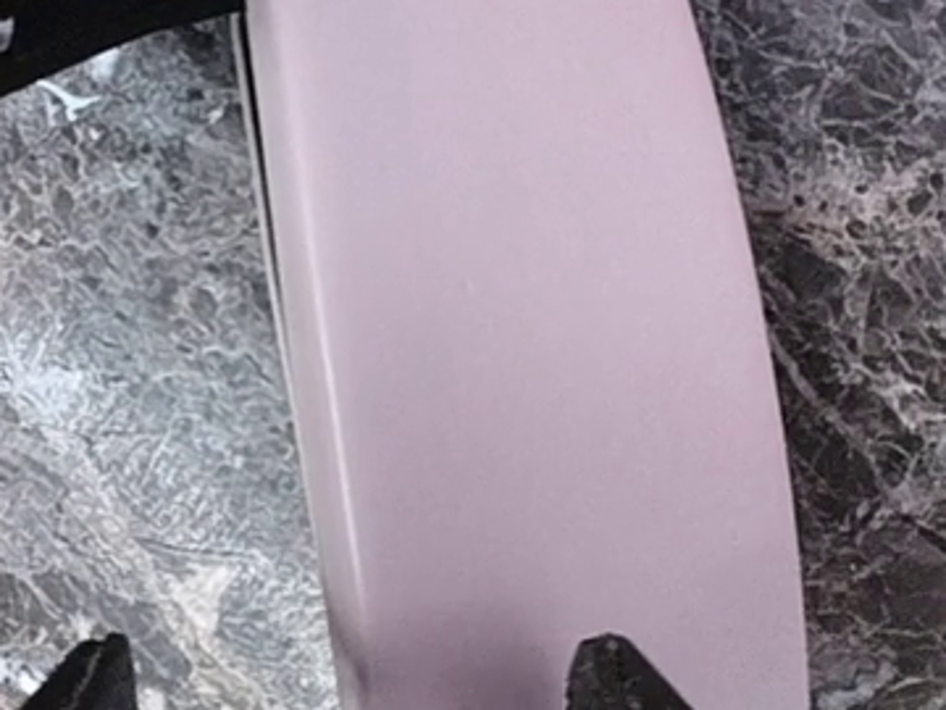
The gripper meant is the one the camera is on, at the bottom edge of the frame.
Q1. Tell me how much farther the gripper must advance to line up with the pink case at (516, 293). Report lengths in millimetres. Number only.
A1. 38

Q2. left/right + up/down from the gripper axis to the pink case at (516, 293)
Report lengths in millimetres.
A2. right 21 / up 30

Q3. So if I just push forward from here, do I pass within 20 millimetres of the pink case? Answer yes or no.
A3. No

